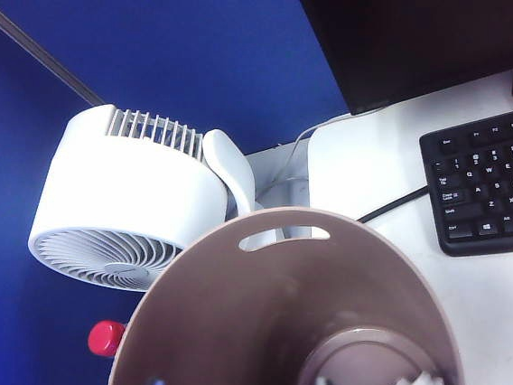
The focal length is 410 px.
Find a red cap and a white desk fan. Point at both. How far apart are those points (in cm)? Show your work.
Red cap: at (107, 338), depth ≈ 38.9 cm
White desk fan: at (118, 209), depth ≈ 38.1 cm
Gap across the image ≈ 12.3 cm
Depth gap = 38.9 - 38.1 = 0.8 cm
Total distance = √(gap across the image² + depth gap²) = √(12.3² + 0.8²) = 12.3 cm
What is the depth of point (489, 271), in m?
0.425
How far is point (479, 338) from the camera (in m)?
0.405
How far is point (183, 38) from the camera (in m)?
0.501
